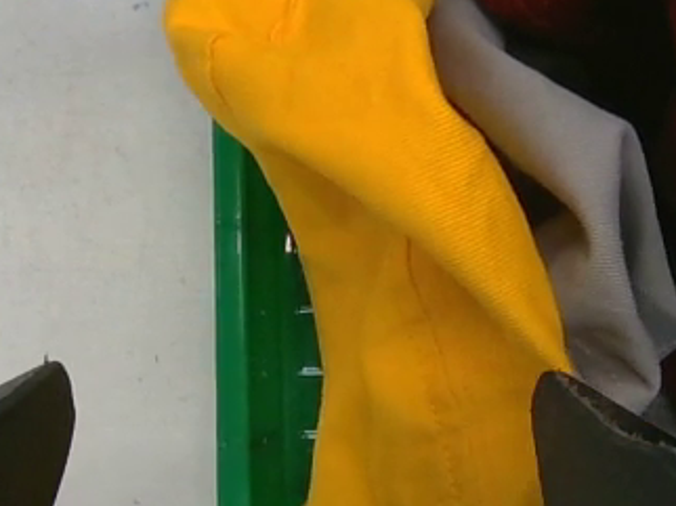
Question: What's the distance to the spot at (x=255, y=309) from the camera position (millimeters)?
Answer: about 277 millimeters

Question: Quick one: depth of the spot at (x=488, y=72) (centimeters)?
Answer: about 17.5 centimeters

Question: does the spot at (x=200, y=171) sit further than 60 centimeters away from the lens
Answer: nope

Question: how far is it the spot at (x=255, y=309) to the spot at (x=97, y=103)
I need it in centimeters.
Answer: about 13.0 centimeters

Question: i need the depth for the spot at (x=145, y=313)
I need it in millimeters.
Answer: about 337 millimeters

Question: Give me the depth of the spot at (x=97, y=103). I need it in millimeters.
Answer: about 348 millimeters

